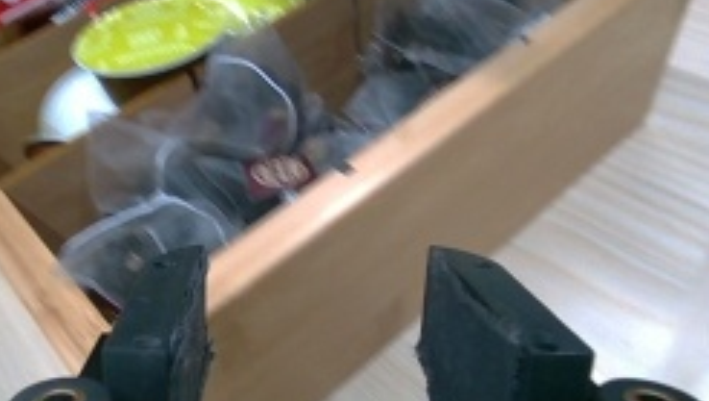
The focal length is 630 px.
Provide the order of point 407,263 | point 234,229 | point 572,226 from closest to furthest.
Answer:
point 234,229 → point 407,263 → point 572,226

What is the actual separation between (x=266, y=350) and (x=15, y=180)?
0.087 meters

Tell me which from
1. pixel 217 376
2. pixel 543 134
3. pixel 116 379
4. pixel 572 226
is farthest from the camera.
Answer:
pixel 572 226

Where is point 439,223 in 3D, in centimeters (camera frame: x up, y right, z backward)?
(-0.7, 2.4, -18.8)

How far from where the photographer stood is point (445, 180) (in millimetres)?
176

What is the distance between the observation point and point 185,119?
18.3 centimetres

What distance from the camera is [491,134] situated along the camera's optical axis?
182 millimetres

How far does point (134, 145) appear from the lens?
0.172m

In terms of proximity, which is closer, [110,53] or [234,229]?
[234,229]

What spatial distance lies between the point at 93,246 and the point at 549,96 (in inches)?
5.35

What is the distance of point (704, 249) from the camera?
23.0 centimetres

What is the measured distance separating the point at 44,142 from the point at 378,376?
0.139 m

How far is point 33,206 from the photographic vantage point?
172mm

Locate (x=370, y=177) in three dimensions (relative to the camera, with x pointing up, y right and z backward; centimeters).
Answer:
(0.5, 0.3, -15.6)

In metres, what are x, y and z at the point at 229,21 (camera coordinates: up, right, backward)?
(0.058, -0.041, -0.206)

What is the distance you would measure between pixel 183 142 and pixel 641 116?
0.185 m

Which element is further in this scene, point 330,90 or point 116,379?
point 330,90

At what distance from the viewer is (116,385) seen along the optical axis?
2.65 inches

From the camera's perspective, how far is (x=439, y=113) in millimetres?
170

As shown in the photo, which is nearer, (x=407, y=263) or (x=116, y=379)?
(x=116, y=379)

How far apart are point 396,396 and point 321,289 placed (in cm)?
5.7

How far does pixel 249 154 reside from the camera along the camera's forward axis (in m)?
0.179

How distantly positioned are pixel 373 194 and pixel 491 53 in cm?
7.7
